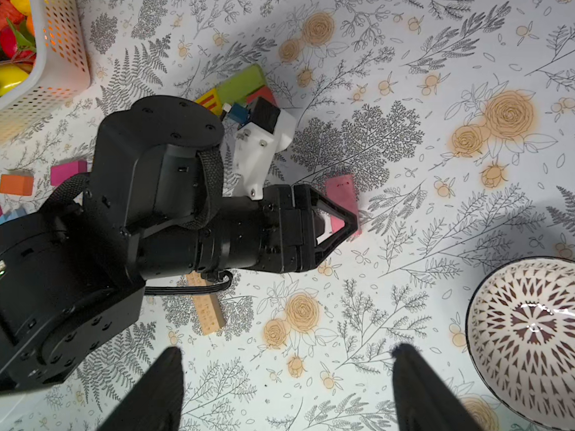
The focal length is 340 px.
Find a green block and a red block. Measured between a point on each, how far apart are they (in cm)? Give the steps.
Green block: at (243, 82), depth ≈ 41.8 cm
Red block: at (341, 191), depth ≈ 37.4 cm
Offset across the image ≈ 16.7 cm
Depth offset = 41.8 - 37.4 = 4.4 cm
Straight-line distance = √(offset across the image² + depth offset²) = √(16.7² + 4.4²) = 17.3 cm
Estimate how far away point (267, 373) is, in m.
0.39
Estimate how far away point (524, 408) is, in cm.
25.5
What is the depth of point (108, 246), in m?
0.20
